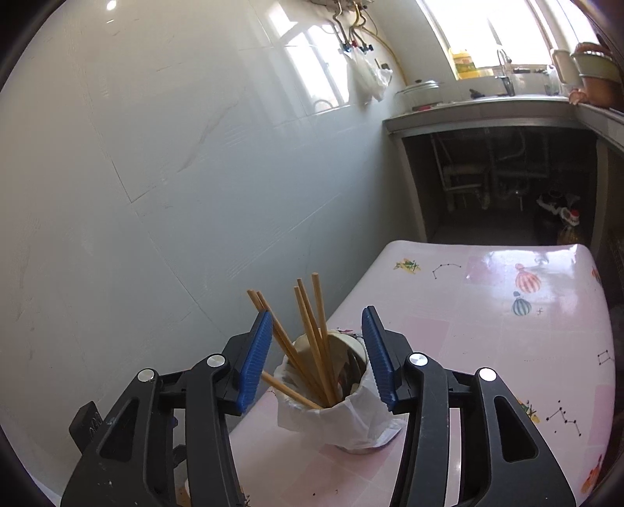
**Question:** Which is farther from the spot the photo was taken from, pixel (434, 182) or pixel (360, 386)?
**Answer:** pixel (434, 182)

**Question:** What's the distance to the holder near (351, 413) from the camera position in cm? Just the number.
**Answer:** 17.8

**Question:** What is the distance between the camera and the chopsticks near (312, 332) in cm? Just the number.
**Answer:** 23.1

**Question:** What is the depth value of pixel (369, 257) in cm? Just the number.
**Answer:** 100.1

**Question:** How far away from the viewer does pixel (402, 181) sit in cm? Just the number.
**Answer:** 115.0

